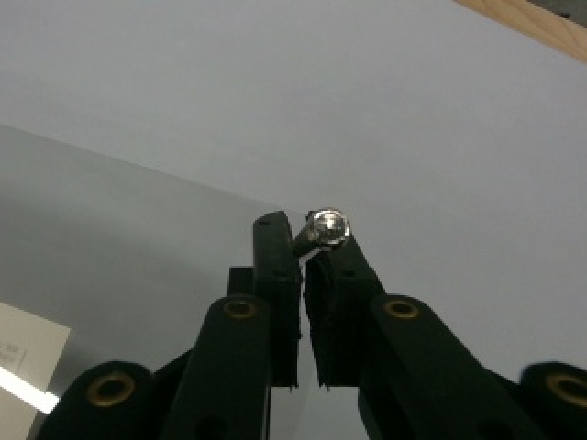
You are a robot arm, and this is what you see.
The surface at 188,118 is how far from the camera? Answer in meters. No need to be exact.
0.21 meters
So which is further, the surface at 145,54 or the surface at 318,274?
the surface at 145,54
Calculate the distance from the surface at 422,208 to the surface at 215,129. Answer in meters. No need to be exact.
0.12 meters
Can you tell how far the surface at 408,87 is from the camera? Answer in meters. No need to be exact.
0.24 meters
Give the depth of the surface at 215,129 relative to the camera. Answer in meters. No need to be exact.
0.21 meters
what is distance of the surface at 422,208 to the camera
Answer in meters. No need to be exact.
0.21 meters
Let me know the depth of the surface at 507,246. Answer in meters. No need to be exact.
0.21 meters
